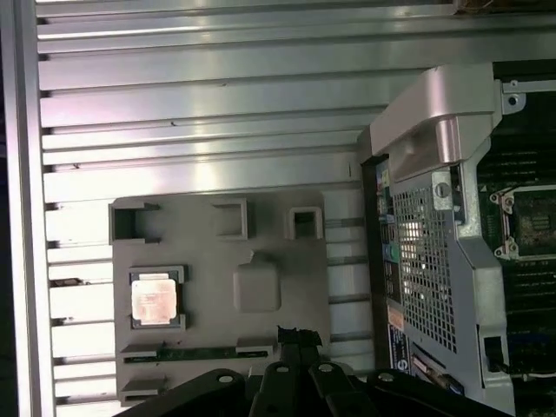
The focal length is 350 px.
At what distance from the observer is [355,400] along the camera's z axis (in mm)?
95

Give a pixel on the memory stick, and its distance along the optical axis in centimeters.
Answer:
[196, 354], 33.7 centimeters

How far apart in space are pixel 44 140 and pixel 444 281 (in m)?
0.40

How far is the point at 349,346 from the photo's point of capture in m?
0.36

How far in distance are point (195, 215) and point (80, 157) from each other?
0.14m

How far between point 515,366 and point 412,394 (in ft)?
0.82

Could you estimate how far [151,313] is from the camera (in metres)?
0.33

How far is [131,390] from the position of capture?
321mm

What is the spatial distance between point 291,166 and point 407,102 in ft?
0.51

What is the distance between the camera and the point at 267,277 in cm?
21.3

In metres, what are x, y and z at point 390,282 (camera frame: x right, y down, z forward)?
(0.109, 0.066, 0.329)

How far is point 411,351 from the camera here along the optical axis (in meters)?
0.32

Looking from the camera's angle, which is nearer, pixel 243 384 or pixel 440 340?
pixel 243 384

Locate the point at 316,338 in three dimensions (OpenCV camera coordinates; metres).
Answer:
(0.018, 0.056, 0.155)

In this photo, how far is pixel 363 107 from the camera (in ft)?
1.21

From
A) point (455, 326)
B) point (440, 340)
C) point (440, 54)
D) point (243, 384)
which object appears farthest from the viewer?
point (440, 54)

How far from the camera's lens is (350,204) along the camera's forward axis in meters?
0.36

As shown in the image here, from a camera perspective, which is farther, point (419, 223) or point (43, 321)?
point (43, 321)
